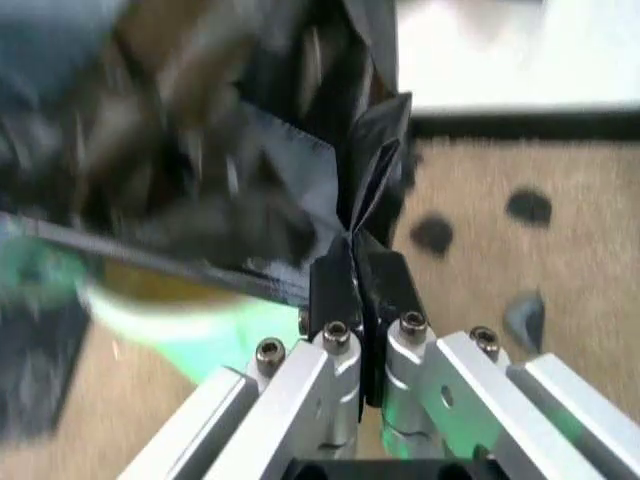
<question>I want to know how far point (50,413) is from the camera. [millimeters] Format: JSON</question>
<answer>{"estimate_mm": 485}</answer>
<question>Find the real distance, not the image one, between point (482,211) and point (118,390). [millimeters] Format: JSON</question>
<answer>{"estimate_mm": 595}</answer>
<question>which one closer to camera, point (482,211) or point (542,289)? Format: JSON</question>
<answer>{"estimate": "point (542,289)"}</answer>
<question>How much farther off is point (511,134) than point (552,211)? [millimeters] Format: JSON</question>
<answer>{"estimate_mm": 94}</answer>
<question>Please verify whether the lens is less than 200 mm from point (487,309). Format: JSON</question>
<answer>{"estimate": false}</answer>
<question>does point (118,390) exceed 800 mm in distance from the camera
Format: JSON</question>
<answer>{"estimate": false}</answer>
